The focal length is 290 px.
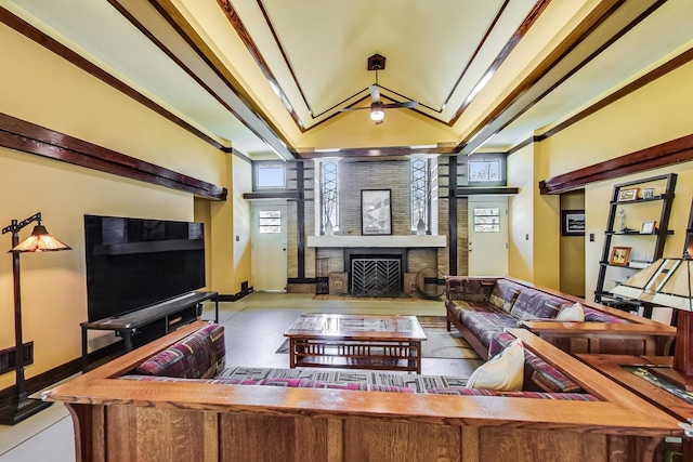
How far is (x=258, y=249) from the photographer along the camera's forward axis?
21.0 ft

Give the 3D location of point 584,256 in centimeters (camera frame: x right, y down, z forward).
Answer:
(416, 46, 509)

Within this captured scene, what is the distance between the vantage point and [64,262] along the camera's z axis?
2594 mm

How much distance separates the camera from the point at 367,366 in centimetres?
254

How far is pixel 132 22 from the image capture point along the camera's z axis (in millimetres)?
2316

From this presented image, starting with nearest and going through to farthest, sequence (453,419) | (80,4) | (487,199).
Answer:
1. (453,419)
2. (80,4)
3. (487,199)

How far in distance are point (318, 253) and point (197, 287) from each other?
8.88 ft

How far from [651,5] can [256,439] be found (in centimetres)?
383

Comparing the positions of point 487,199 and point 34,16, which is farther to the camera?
point 487,199

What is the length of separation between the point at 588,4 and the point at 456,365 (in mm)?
3344

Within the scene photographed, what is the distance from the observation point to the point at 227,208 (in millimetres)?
5484

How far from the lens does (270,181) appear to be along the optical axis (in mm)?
6371

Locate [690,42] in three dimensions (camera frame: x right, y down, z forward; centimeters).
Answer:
(315, -173, 266)

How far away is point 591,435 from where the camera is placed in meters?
0.93

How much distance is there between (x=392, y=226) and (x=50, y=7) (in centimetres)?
534

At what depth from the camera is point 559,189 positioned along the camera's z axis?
4637 mm

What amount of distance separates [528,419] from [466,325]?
2373 mm

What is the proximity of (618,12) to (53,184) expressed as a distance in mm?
4765

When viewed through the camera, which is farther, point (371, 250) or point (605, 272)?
point (371, 250)

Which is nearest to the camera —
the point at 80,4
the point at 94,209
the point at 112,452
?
the point at 112,452

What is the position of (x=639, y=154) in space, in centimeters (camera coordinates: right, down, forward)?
(325, -85, 323)

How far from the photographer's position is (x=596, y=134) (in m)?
3.89

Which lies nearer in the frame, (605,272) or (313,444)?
(313,444)
